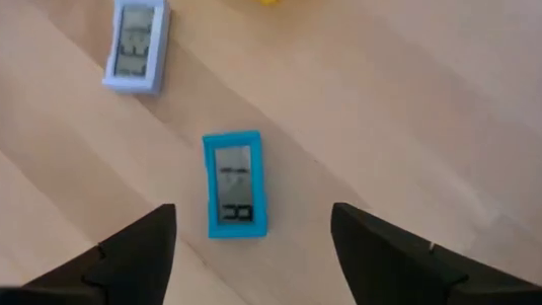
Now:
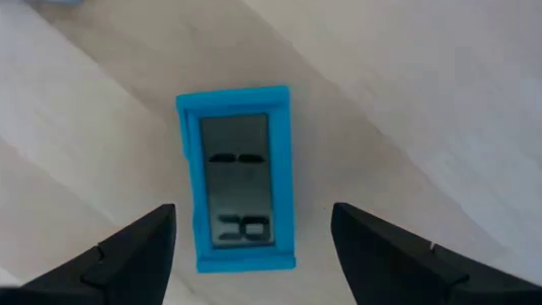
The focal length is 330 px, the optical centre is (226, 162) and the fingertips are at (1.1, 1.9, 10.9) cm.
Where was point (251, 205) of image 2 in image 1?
[241, 198]
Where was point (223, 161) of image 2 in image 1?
[226, 172]
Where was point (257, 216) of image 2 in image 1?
[245, 205]
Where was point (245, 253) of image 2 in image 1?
[237, 227]
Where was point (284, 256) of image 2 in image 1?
[259, 229]
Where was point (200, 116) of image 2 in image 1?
[214, 146]
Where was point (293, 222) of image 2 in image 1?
[265, 209]
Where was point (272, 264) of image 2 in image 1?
[252, 233]
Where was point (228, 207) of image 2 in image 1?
[228, 199]
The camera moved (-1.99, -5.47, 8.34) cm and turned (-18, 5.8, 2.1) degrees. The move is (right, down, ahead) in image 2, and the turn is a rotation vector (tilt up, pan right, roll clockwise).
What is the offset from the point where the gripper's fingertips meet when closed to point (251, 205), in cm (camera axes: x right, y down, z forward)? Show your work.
In image 1: (241, 198)
Lens distortion: small
Without the rotation = (241, 198) rotated by (18, -5.8, -2.1) degrees = (207, 93)
Disparity in y = 93 - 205 = -112 px
Pixels from centre = 93 - 162 = -69 px
Depth = (focal length * move down - pixels from centre * move ahead) / disparity = (330 * (-5.47) - (-69) * 8.34) / (-112) = (-1805.1 - (-575.46)) / (-112) = -1229.64 / (-112) = 11.0 cm
Right of the camera = (x - centre x) * depth / focal length = (251 - 226) * 11.0 / 330 = 0.8 cm
Down from the camera = (y - centre y) * depth / focal length = (205 - 162) * 11.0 / 330 = 1.4 cm
Offset = (right, down, depth) - fingertips = (0.8, 1.4, 11.0) - (1.1, 1.9, 10.9) = (-0.3, -0.5, 0.1) cm
Would closing now pinch that exact spot? yes
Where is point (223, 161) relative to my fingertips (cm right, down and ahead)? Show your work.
In image 1: (226, 172)
Lens distortion: small
Without the rotation = (226, 172) rotated by (18, -5.8, -2.1) degrees = (190, 66)
Disparity in y = 66 - 161 = -95 px
Pixels from centre = 66 - 162 = -96 px
Depth = (focal length * move down - pixels from centre * move ahead) / disparity = (330 * (-5.47) - (-96) * 8.34) / (-95) = (-1805.1 - (-800.64)) / (-95) = -1004.46 / (-95) = 10.6 cm
Right of the camera = (x - centre x) * depth / focal length = (223 - 226) * 10.6 / 330 = -0.1 cm
Down from the camera = (y - centre y) * depth / focal length = (161 - 162) * 10.6 / 330 = 0.0 cm
Offset = (right, down, depth) - fingertips = (-0.1, 0.0, 10.6) - (1.1, 1.9, 10.9) = (-1.2, -1.9, -0.3) cm
Would closing now pinch that exact spot? no
